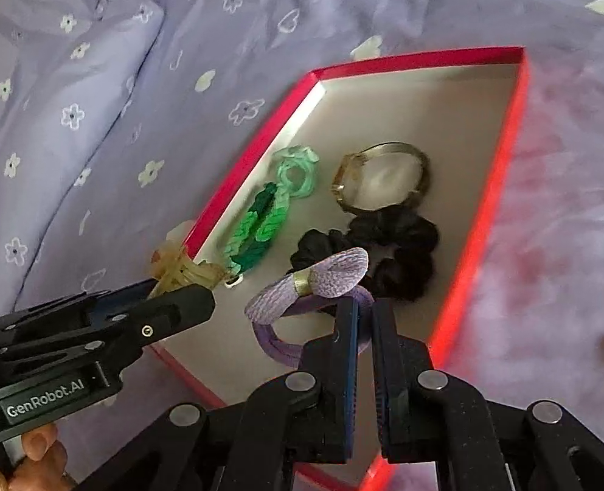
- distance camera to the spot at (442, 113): 24 centimetres.
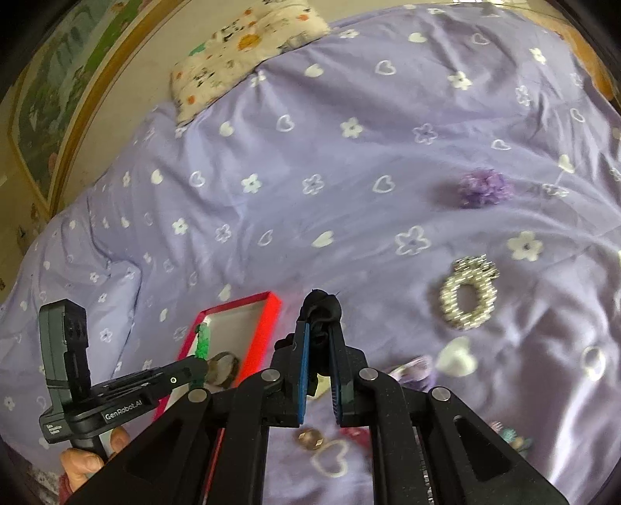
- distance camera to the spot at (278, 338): 30 centimetres.
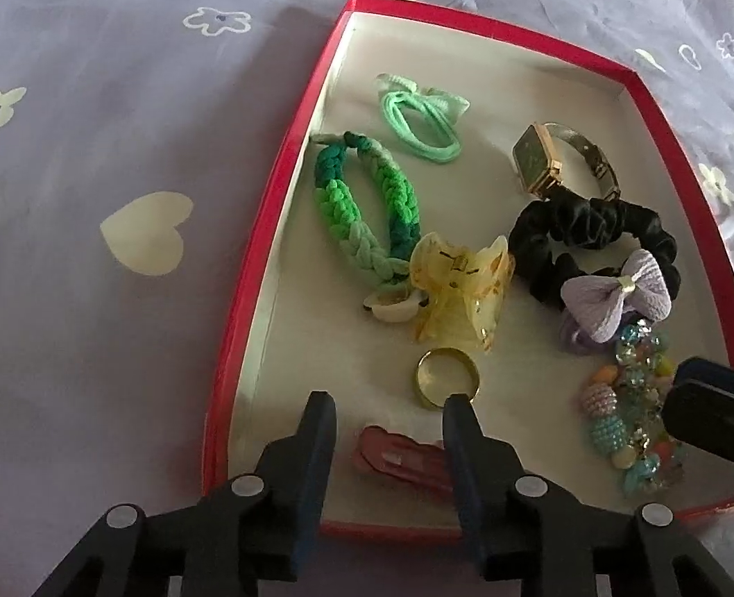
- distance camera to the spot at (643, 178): 21 centimetres.
